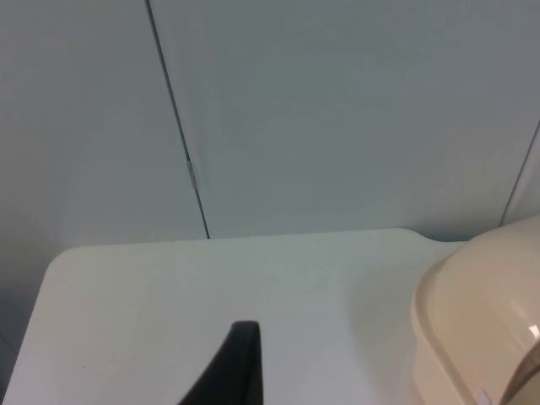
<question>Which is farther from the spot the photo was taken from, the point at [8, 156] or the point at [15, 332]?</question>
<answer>the point at [15, 332]</answer>
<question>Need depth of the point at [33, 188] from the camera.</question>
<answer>63.2 cm</answer>
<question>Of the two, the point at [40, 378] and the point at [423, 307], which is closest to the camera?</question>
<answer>the point at [423, 307]</answer>
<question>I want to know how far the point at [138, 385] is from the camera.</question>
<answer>57.2 cm</answer>
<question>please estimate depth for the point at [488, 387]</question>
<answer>38.7 cm</answer>
